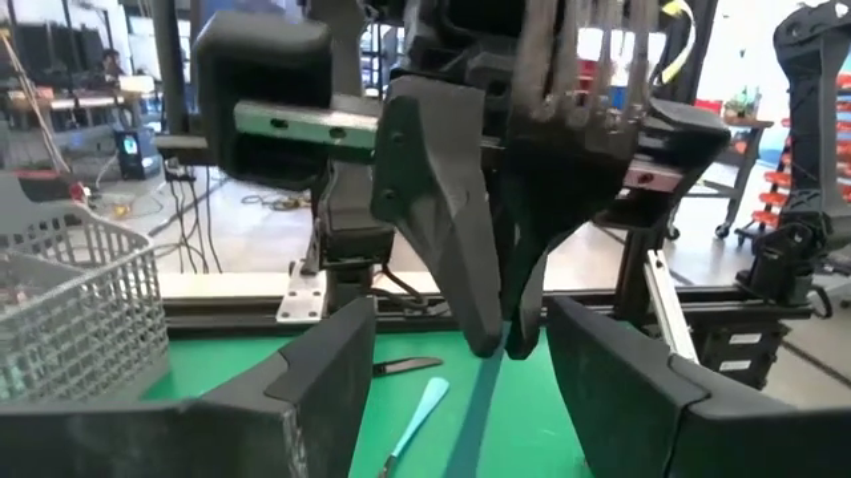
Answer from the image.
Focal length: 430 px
From the hand camera's perspective, the basket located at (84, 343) is offset from the gripper centerline by thirteen centimetres down.
The TCP reaches the blue handle after a tool-frame translation of zero centimetres to the left, twenty-two centimetres down and twenty-five centimetres forward.
To grasp the knife located at (408, 364), the jaws have to slide left.
The remaining forward travel before the fingers are even with the basket is nineteen centimetres.
The knife located at (408, 364) has a depth from the camera of forty-five centimetres.
The sideways correction needed to align the end effector with the basket is twenty-eight centimetres to the left.
